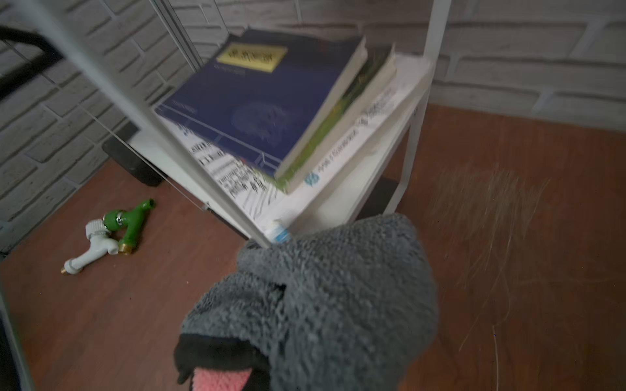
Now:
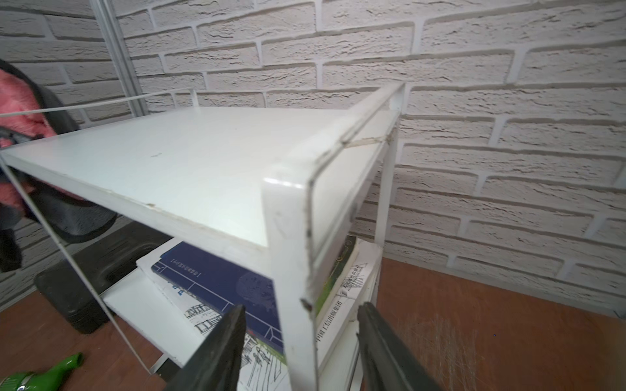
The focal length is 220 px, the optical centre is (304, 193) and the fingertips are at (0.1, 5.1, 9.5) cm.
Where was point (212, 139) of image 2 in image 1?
out of view
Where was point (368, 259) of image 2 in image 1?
[408, 79]
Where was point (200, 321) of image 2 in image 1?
[203, 156]
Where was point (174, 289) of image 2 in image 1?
[180, 130]
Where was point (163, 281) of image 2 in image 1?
[170, 123]
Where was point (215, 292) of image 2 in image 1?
[208, 124]
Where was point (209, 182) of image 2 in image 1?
out of view
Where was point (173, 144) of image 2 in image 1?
out of view
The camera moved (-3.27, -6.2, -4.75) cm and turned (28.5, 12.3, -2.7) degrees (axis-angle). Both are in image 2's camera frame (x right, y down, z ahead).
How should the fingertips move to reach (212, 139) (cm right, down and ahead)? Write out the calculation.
In image 1: out of view, so can't triangulate
Depth by eye ≈ 17.5 cm
Right of the camera ≈ -7.3 cm
Down from the camera ≈ -4.0 cm
Offset = (right, down, depth) − fingertips = (-7.3, -4.0, 17.5) − (0.1, 5.1, 9.5) = (-7.4, -9.1, 8.0) cm
Between the fingers? no
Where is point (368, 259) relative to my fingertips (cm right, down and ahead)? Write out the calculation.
In image 1: (408, 79)
Lens distortion: small, but non-square pixels can throw off triangulation
Depth by eye ≈ 26.6 cm
Right of the camera ≈ 7.8 cm
Down from the camera ≈ 7.5 cm
Offset = (right, down, depth) − fingertips = (7.8, 7.5, 26.6) − (0.1, 5.1, 9.5) = (7.7, 2.4, 17.1) cm
Between the fingers? no
